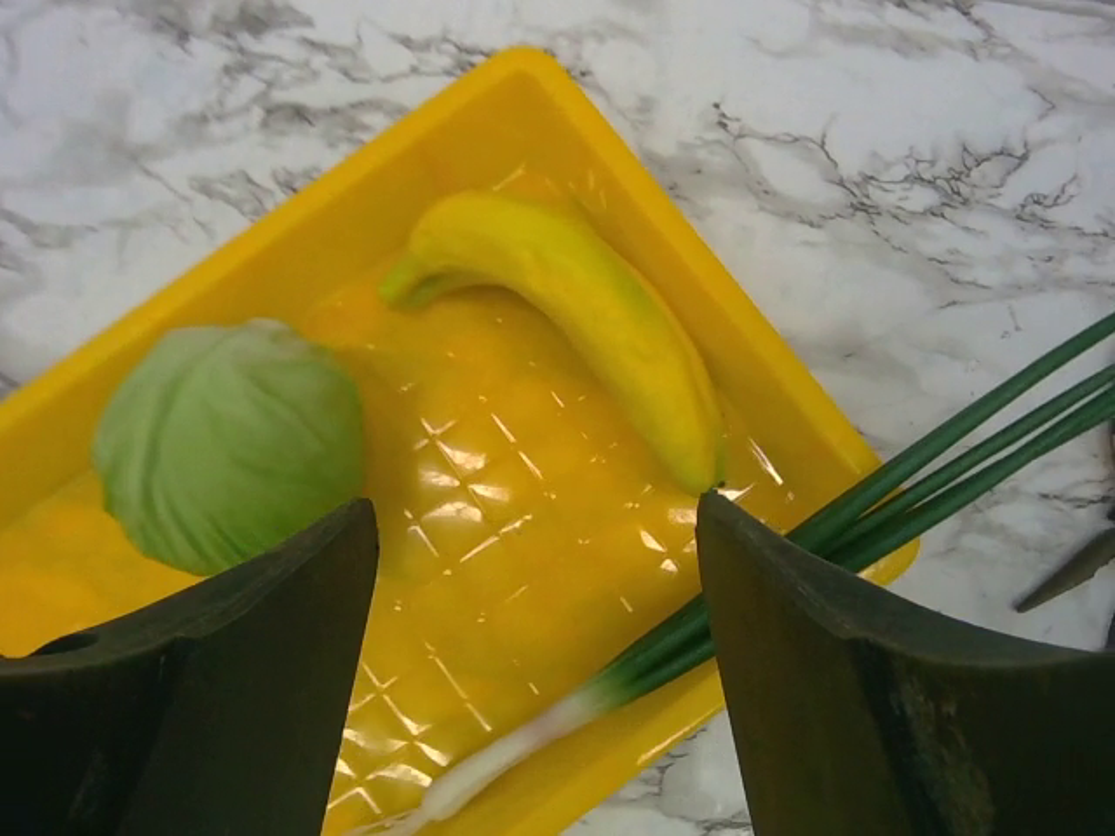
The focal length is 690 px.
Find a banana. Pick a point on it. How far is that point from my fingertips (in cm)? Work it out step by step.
Where the fingertips would meet: pixel (534, 512), depth ≈ 14.9 cm
Banana: pixel (516, 244), depth ≈ 25.0 cm
Ahead = object depth − fingertip depth = 25.0 − 14.9 = 10.1 cm
Right of the fingertips ≈ -1.1 cm
Down from the fingertips ≈ -8.4 cm
Total distance = √(ahead² + right² + down²) = √(10.1² + (-1.1)² + (-8.4)²) = 13.2 cm
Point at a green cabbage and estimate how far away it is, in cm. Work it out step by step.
Pixel: (230, 439)
Edge pixels: (109, 509), (340, 366)
Size in the image = √((340 − 109)² + (509 − 366)²) = 272 px
Physical size ≈ 9.4 cm
Depth = focal length × physical size / size in the image = 690 × 9.4 / 272 = 23.8 cm
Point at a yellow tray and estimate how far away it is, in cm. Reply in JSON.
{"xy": [540, 532], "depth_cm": 30.0}
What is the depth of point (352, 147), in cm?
33.0
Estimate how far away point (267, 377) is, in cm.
23.2
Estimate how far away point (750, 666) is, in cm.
10.7
